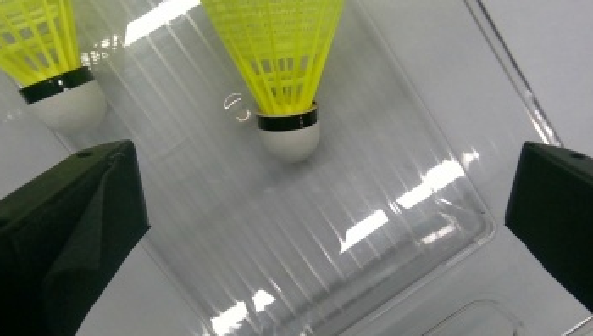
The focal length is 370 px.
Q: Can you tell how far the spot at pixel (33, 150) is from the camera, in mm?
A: 171
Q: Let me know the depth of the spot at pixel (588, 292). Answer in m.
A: 0.067
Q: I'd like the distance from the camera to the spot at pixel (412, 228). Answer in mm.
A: 184
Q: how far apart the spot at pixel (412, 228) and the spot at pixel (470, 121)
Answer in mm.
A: 61
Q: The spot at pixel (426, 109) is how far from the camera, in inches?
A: 7.0
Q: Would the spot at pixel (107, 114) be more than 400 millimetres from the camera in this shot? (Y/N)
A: N
